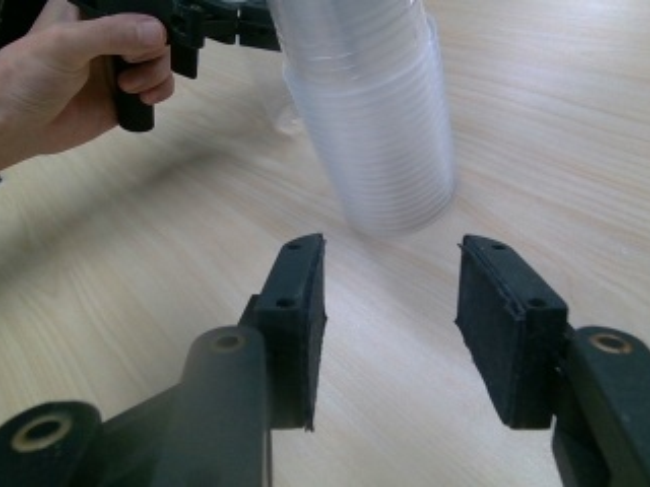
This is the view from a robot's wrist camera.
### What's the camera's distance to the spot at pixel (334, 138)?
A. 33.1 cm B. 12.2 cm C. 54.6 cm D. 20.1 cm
D. 20.1 cm

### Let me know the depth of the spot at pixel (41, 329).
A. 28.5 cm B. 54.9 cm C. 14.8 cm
A. 28.5 cm

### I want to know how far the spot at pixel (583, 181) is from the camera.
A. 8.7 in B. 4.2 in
A. 8.7 in

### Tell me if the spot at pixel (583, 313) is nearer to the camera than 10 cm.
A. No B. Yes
A. No

